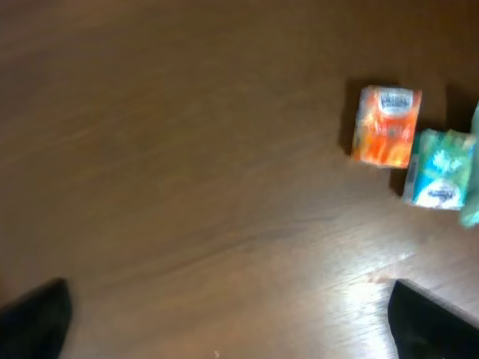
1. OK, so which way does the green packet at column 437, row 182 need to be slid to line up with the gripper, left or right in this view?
left
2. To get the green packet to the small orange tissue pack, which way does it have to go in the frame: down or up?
up
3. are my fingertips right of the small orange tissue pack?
nope
